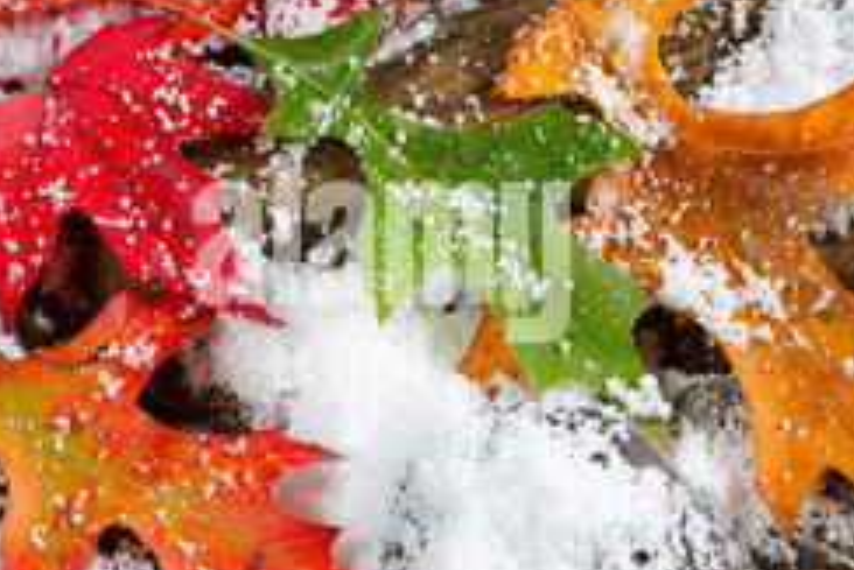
what is distance of the green leaf located at (470, 208) to the camera
(in cm) Just the number. Answer: 35.7
Depth of the orange oak leaf located at (82, 452) from the viewer in cm? Just the number. Answer: 35.2
What's the z-distance of the red leaf with snow located at (110, 166) from the camera in cm? Just the number. Answer: 35.8
I need to know if point (628, 232) is closer than 70cm to the camera. Return a boolean. Answer: True
Check: point (740, 246) nearer than 64cm to camera? Return a boolean. Answer: True
What's the range from the camera to point (421, 375) in cm? Just the number. Answer: 37.5
